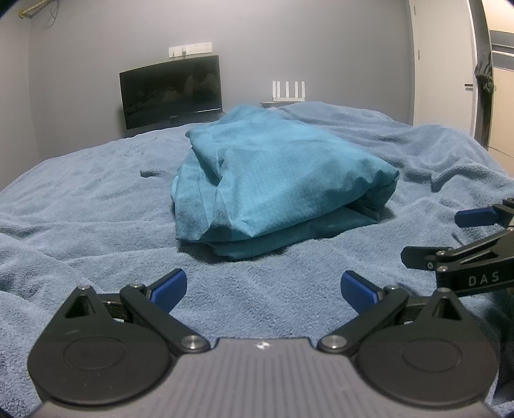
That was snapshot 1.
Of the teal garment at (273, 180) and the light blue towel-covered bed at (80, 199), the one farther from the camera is the light blue towel-covered bed.
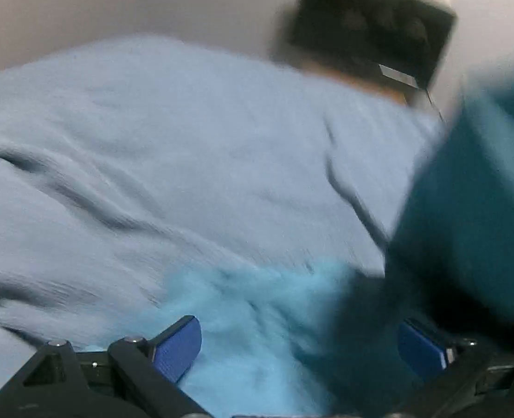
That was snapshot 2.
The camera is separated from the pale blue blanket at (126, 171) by 0.35 metres.
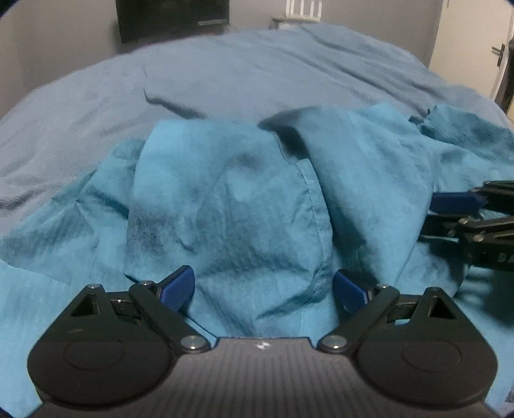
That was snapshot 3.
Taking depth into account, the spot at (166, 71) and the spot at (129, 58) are 0.34 metres apart.
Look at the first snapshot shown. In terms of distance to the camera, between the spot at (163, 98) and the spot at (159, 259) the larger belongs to the spot at (163, 98).
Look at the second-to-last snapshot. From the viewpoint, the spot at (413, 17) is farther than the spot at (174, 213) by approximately 1.06 metres.
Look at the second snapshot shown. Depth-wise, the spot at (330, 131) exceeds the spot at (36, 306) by 0.43 metres.
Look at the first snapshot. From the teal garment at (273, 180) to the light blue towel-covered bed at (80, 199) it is 0.41 metres.
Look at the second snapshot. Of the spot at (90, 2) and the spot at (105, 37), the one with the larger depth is the spot at (105, 37).
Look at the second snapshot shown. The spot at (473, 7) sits 1.32 metres from the camera.
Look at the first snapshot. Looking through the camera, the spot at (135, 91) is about 1.41 metres away.
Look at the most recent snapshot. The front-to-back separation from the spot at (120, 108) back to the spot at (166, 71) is 0.10 metres.
